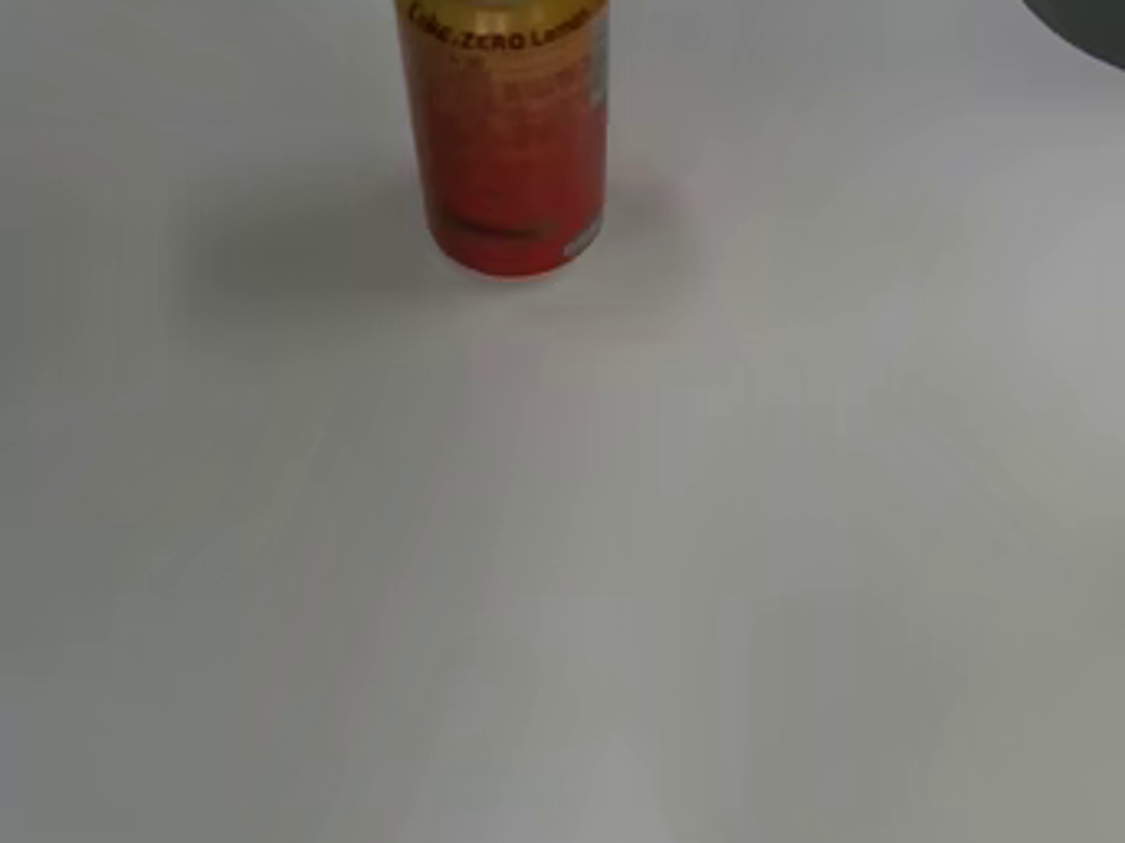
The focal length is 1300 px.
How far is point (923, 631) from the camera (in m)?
0.413
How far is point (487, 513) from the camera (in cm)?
42.6
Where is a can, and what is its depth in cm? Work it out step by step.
Position in the image: (500, 1)
Opposite edges: (405, 73), (605, 73)
Apparent span = 605 - 405 = 200 px
Real span ≈ 6.2 cm
Depth = focal length · real span / apparent span = 1300 · 6.2 / 200 = 40.3 cm
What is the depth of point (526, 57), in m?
0.378
